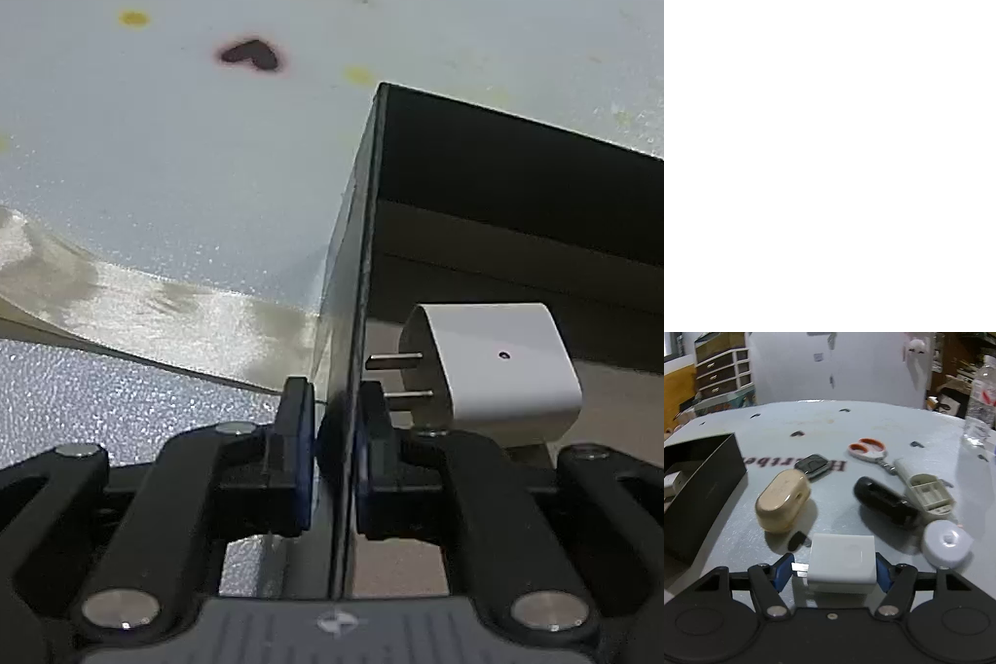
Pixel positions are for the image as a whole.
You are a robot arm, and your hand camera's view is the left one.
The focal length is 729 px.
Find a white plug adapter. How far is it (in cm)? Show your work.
Location: (496, 358)
Edges: (404, 375), (577, 375)
Size in pixels = 577 - 404 = 173 px
Physical size: about 5.0 cm
Depth = focal length * physical size / size in pixels = 729 * 5.0 / 173 = 21.1 cm
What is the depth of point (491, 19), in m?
0.415
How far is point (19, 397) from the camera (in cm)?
18.7
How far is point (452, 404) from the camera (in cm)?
18.5
